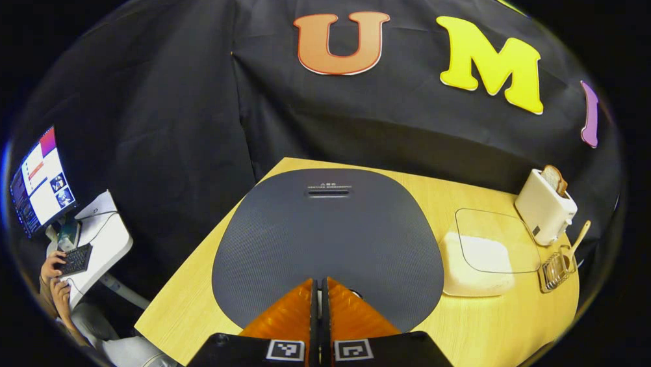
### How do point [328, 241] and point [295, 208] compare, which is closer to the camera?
Point [328, 241]

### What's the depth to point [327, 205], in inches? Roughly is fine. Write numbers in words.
Eight inches

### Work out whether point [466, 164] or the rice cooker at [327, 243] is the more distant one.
Point [466, 164]

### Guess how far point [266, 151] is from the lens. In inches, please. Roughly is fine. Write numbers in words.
Thirty-three inches

